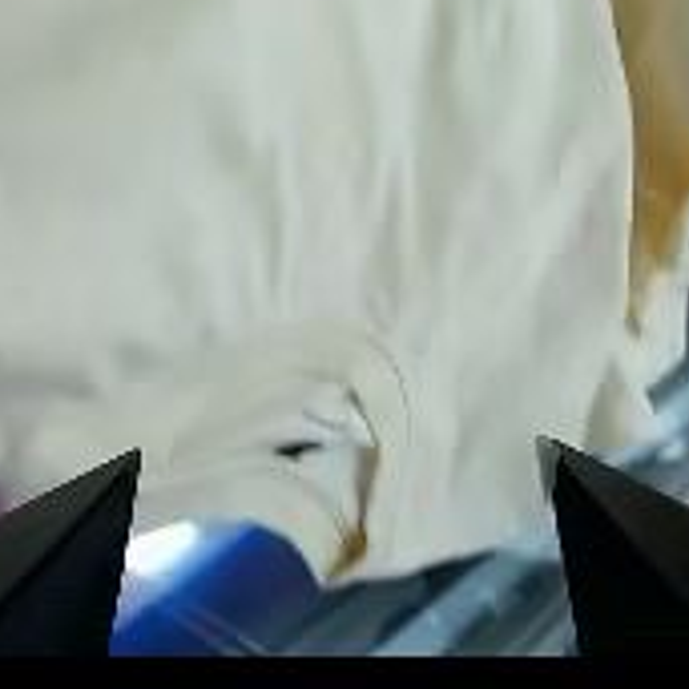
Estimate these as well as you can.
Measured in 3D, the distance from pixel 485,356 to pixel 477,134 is 10.9 cm.
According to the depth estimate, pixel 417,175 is 39.4 cm from the camera.
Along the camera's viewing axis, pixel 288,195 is 34.6 cm out.
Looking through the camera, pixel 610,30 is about 47.3 cm away.
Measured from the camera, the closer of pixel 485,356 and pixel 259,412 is pixel 259,412.
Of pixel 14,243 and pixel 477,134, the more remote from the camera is pixel 477,134.
